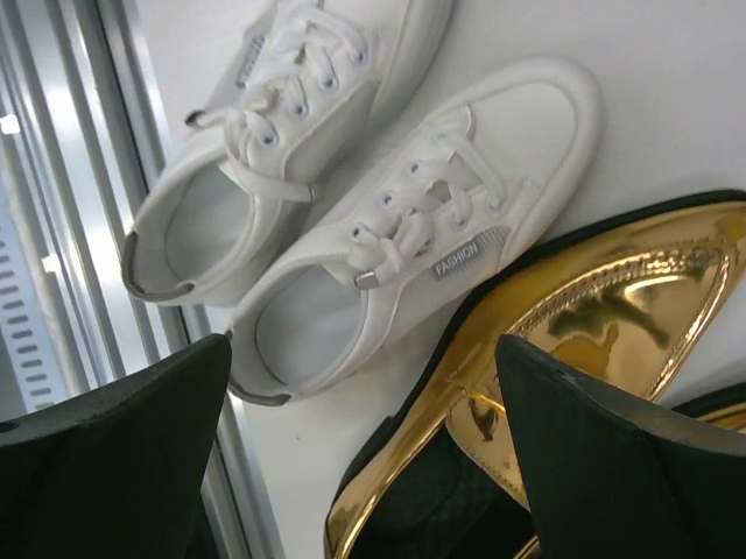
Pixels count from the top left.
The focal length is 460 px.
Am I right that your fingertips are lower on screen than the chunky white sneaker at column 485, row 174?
yes

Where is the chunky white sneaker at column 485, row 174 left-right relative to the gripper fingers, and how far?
right by 2.2 inches

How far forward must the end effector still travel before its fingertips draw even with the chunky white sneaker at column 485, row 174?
3.7 inches

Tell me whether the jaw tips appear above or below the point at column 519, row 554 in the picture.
above

